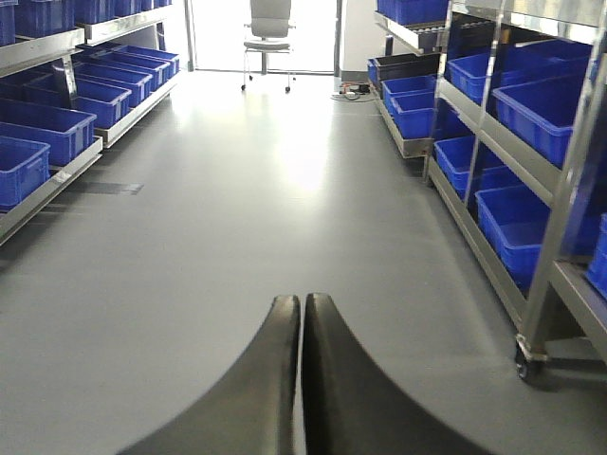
What's the range from the camera to the spot at pixel (x=298, y=209)? Tell me briefly. Roughly 2.30 meters from the viewpoint.
what is distance of the spot at pixel (x=92, y=112) to the camera
Answer in a sentence. It's about 2.60 meters away.
Depth check: which is nearer the camera, the spot at pixel (x=498, y=258) or the spot at pixel (x=37, y=33)? Tell me briefly. Closer: the spot at pixel (x=498, y=258)
What is the depth value of the spot at pixel (x=86, y=101)? Tell me briefly. Roughly 2.57 meters.
Who is nearer to the camera, the spot at pixel (x=590, y=152) or the spot at pixel (x=164, y=262)? Answer in a sentence. The spot at pixel (x=590, y=152) is closer to the camera.
How far is the spot at pixel (x=164, y=262) located from the spot at pixel (x=498, y=258)? Tell me briefly. About 1.24 meters, straight-line.
